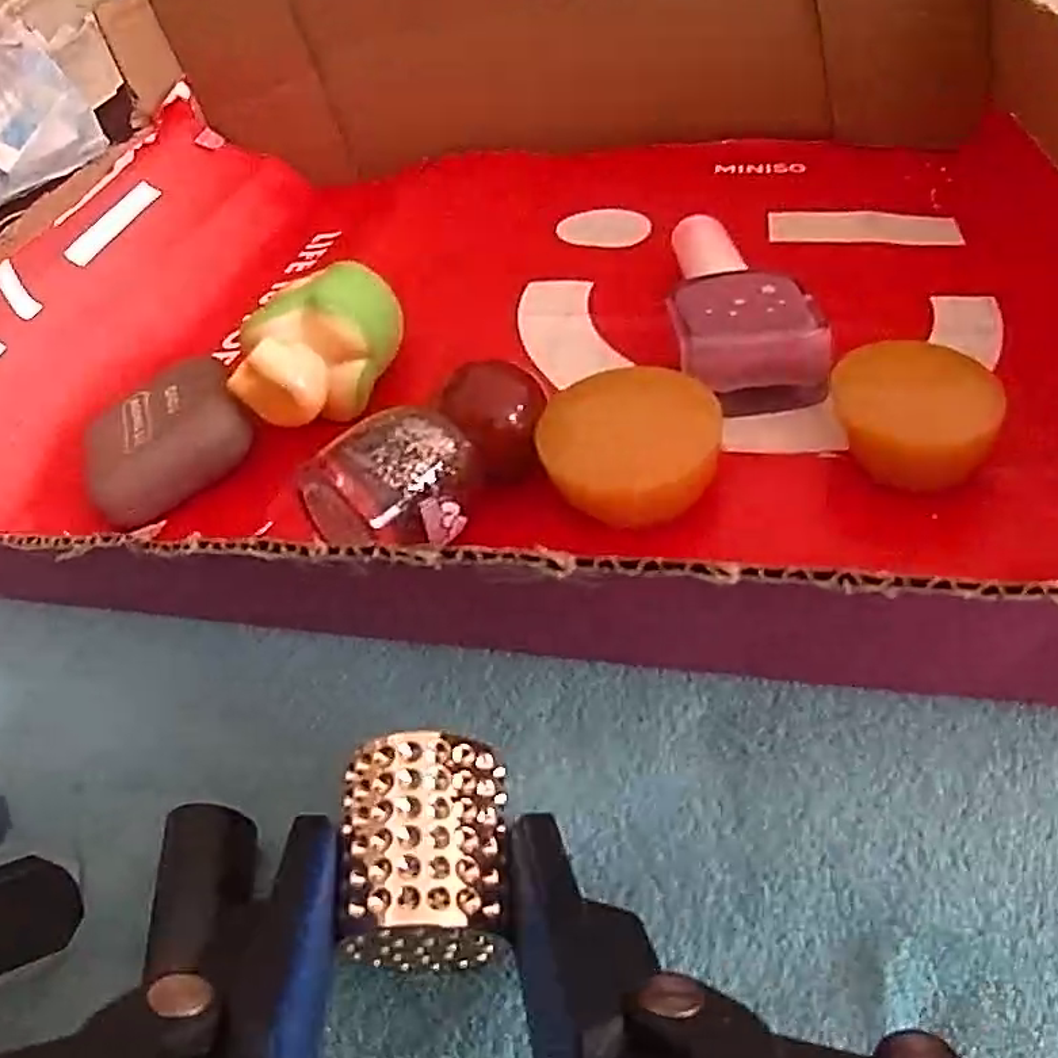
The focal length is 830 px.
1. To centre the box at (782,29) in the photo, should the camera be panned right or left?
right
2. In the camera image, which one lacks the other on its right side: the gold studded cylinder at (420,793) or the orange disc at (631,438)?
the orange disc
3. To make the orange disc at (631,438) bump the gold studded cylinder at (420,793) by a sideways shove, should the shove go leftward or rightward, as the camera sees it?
leftward
